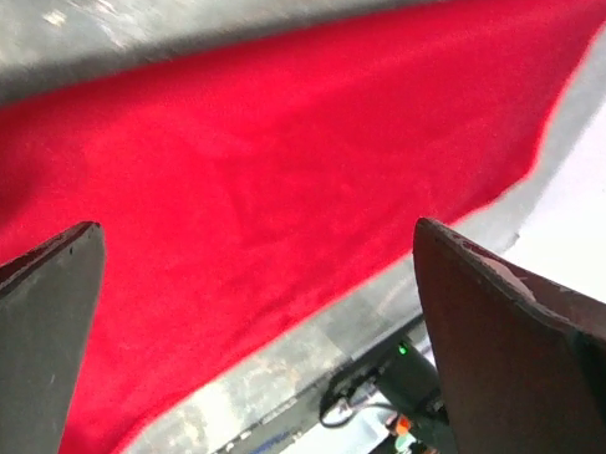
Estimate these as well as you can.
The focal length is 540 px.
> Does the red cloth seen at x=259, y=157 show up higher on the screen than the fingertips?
yes
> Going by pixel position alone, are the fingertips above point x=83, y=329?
yes
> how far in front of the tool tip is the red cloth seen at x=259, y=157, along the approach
about 2.3 in
